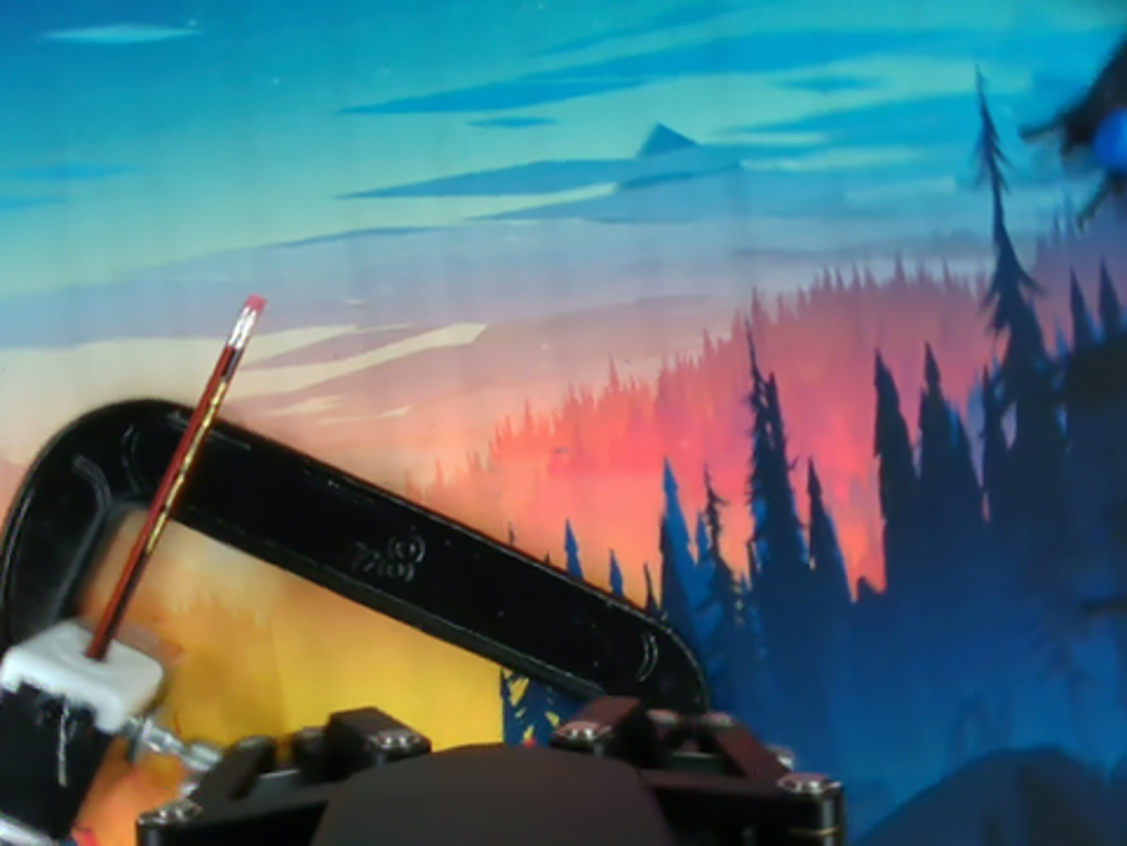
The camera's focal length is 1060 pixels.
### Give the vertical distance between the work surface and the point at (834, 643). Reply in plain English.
It's 0.0 cm up.

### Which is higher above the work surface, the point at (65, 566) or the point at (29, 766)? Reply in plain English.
It's the point at (29, 766).

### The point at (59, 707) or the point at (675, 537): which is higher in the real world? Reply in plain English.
The point at (59, 707) is higher.

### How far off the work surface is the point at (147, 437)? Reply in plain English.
It's 1.8 cm up.

